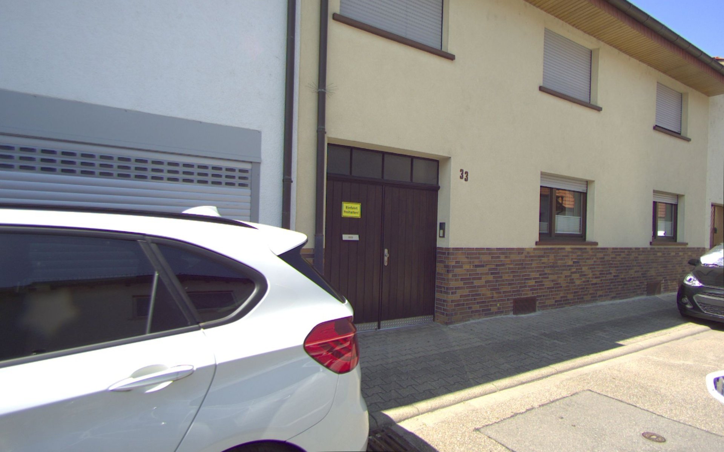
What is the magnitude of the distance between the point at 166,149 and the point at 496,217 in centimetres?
510

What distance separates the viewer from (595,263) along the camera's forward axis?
8.08 metres

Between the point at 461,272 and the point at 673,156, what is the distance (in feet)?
27.1

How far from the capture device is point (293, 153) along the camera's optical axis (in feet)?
14.8

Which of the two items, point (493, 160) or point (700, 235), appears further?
point (700, 235)

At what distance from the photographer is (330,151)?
773 centimetres

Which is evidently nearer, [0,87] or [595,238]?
[0,87]

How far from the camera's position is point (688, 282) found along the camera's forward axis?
682cm

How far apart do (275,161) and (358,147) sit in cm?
135

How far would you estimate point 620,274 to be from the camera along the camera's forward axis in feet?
28.4

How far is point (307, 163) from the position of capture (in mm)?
4632

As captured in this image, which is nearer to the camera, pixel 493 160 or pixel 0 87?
pixel 0 87

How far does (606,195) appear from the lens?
8325mm

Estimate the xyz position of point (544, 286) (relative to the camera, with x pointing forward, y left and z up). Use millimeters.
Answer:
(7197, -3481, -1083)

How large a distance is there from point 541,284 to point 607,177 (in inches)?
127

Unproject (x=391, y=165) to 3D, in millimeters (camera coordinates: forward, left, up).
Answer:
(7404, -536, 1222)

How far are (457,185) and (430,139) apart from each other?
2.85 feet

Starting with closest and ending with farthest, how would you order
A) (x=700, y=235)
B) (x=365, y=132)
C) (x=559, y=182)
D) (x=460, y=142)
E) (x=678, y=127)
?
(x=365, y=132), (x=460, y=142), (x=559, y=182), (x=678, y=127), (x=700, y=235)

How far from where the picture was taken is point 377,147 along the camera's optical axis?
5.44 meters

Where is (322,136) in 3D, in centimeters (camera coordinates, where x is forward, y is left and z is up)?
(480, 54, 115)

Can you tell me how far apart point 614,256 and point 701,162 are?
565cm

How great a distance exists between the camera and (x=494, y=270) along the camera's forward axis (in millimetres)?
6395

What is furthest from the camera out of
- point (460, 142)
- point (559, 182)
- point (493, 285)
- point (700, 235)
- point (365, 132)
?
point (700, 235)
